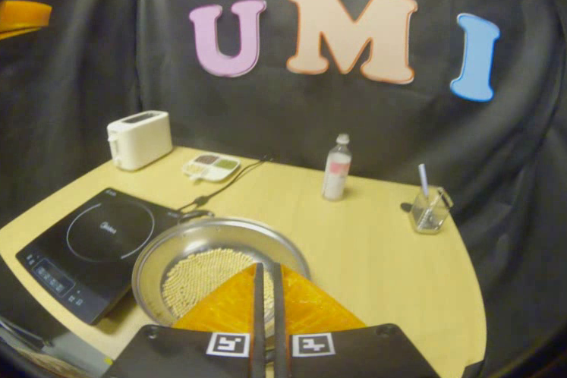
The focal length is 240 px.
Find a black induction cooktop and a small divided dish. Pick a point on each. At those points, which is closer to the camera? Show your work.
Black induction cooktop: pixel (102, 242), depth ≈ 37.3 cm
Small divided dish: pixel (210, 168), depth ≈ 78.3 cm
Depths: 37.3 < 78.3
Closer: black induction cooktop
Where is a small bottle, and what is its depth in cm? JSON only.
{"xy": [335, 177], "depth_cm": 65.5}
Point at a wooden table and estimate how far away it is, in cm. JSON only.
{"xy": [389, 280], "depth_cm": 39.1}
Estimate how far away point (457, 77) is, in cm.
55.6
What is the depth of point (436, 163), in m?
0.712
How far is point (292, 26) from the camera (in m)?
0.645
